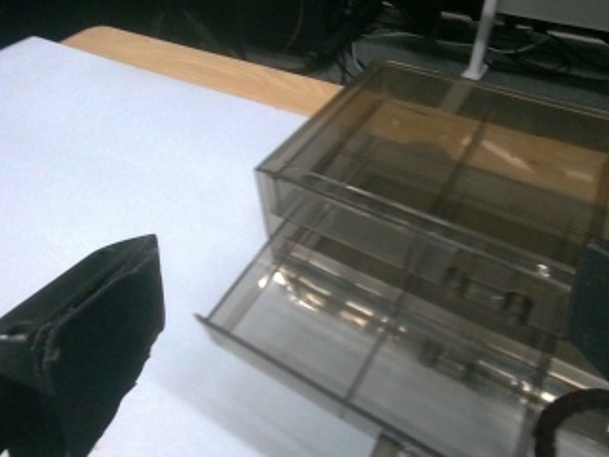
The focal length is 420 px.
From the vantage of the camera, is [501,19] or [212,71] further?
[501,19]

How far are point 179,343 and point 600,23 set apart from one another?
163.4 centimetres

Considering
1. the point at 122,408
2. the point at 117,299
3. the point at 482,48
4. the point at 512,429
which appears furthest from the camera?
the point at 482,48

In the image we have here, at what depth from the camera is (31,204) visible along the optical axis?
1.145ft

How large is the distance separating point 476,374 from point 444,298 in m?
0.07

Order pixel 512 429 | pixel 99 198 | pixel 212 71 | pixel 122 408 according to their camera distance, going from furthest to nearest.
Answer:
pixel 212 71, pixel 99 198, pixel 122 408, pixel 512 429

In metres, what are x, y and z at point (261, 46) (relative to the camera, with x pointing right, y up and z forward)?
(-0.175, 0.750, 1.708)

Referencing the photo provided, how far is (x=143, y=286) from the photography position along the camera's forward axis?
0.08 metres

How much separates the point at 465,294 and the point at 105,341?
0.466ft

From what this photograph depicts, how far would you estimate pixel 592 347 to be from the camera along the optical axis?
3.12 inches

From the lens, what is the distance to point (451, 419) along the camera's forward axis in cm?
21.5

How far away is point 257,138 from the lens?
0.39 meters

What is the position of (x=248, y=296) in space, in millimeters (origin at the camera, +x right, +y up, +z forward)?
(-29, -36, 221)

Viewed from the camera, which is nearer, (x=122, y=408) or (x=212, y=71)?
(x=122, y=408)

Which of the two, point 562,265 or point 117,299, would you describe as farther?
point 562,265

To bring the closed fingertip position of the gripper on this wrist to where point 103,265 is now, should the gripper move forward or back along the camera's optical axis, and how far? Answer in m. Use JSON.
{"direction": "back", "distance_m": 0.039}

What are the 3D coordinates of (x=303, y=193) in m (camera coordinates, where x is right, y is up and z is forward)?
(0.000, 0.017, 0.196)

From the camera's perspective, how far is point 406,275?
0.20m

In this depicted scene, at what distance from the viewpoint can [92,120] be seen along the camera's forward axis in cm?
42.6

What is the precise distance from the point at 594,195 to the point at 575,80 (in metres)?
1.59

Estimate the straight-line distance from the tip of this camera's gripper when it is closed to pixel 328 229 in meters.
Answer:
0.09

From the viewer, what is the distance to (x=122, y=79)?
48.0 centimetres

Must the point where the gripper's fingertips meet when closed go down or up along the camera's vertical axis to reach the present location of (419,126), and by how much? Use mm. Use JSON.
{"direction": "up", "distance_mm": 73}

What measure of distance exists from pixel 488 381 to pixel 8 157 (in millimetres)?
441

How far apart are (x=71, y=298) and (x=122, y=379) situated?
0.02 metres

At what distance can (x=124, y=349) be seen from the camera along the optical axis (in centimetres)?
7.3

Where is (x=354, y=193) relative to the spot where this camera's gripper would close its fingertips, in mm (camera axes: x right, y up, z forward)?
(10, 22, 75)
